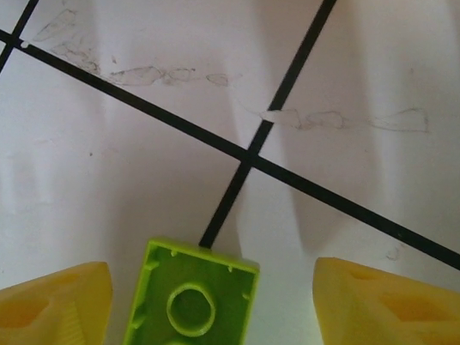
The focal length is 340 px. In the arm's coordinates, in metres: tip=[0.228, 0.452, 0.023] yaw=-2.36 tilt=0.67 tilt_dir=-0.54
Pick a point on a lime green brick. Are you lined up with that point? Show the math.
Lime green brick: at (190, 309)
Where the gripper would land if it went straight down: (215, 274)
Offset right in the image: about -0.007 m
Offset up in the image: about -0.010 m
Image right, in the arm's axes = (cos(yaw), sin(yaw)) = (cos(-2.36), sin(-2.36)) = (-0.710, -0.704)
Image up, in the arm's axes = (-sin(yaw), cos(yaw)) = (0.704, -0.710)
Move = offset right * image right + offset up * image up = -0.007 * (-0.710, -0.704) + (-0.010) * (0.704, -0.710) = (-0.002, 0.012) m
New position = tip + move = (0.228, 0.452) + (-0.002, 0.012) = (0.226, 0.464) m
Distance to move = sqrt((-0.002)^2 + 0.012^2) = 0.012 m
Lined up (within 0.02 m)? 0.012 < 0.02, so yes
